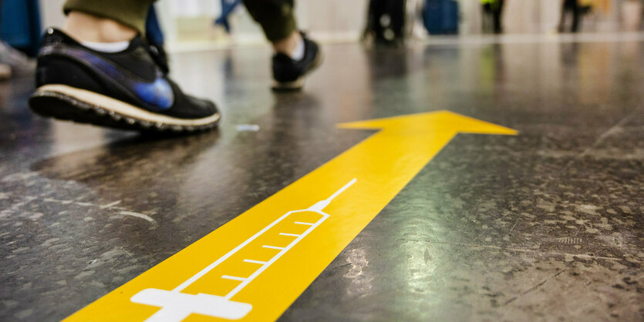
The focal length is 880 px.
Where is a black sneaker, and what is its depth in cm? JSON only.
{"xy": [114, 88], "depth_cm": 126.9}
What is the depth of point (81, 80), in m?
1.24
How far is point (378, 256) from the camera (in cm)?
86.8
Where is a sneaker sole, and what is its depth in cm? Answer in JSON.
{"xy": [108, 111], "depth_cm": 125.8}
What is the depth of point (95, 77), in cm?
125.1
